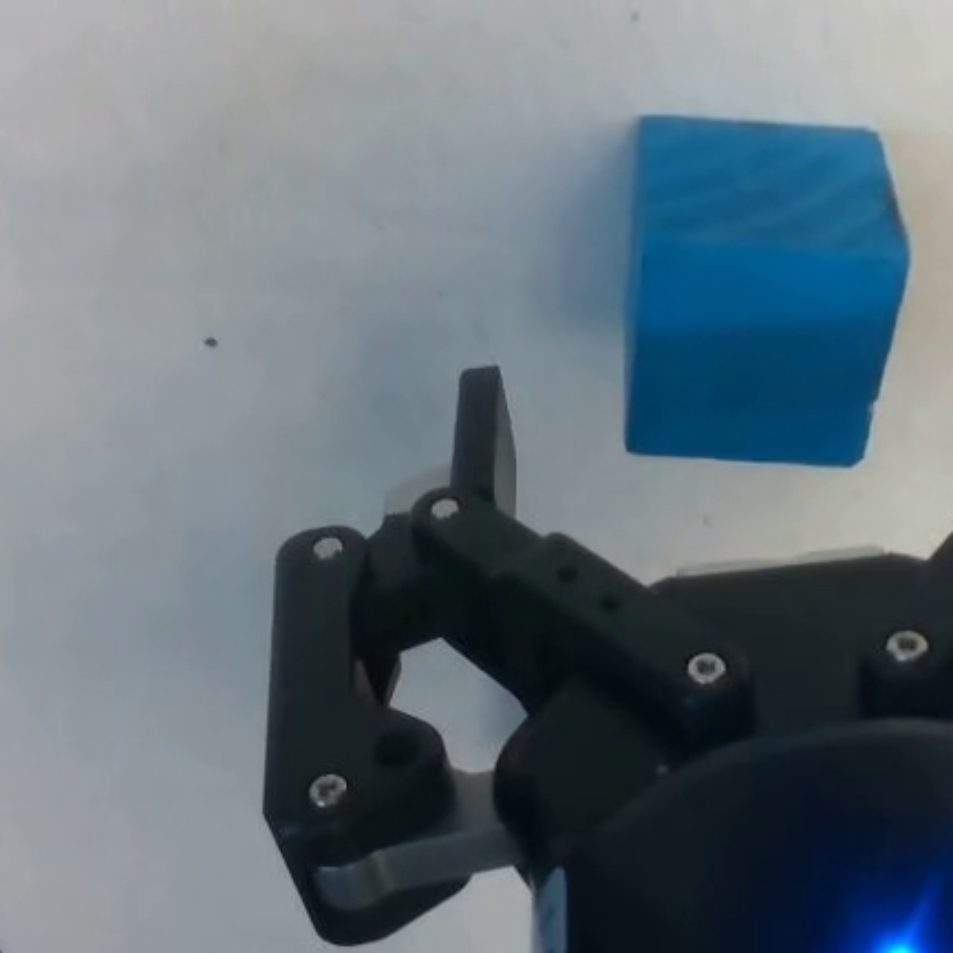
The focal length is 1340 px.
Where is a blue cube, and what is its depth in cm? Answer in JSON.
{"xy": [766, 287], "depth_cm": 24.2}
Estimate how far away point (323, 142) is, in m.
0.281
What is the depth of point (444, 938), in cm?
49.5
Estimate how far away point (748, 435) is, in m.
0.264
